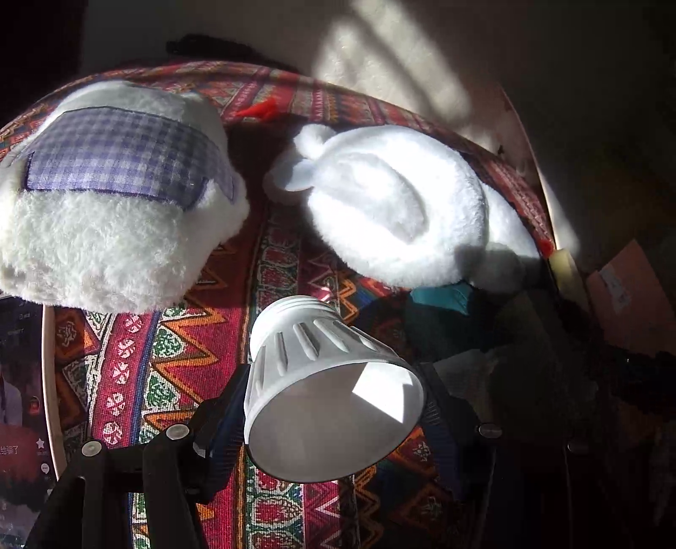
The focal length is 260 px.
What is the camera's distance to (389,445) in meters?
0.094

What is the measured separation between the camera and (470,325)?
0.153 meters

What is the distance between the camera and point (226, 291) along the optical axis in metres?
0.137

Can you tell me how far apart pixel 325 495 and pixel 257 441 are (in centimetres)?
5.4

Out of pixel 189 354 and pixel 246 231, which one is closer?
pixel 189 354

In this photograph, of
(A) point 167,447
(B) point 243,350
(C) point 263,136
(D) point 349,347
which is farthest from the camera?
(C) point 263,136

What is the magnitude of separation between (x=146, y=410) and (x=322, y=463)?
0.081 metres

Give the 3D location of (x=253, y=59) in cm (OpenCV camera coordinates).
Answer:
(-15.0, -39.7, 35.6)

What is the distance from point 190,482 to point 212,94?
0.357 m

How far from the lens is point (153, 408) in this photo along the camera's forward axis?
9.2 centimetres

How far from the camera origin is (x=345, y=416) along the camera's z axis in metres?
0.105

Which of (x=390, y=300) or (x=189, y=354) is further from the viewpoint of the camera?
(x=390, y=300)

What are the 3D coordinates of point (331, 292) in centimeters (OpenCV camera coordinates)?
(-0.3, 0.8, 15.8)

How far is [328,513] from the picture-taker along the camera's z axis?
0.092 meters

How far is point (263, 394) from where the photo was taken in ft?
0.236

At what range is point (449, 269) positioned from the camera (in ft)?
0.489

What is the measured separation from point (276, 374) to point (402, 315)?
0.104 meters
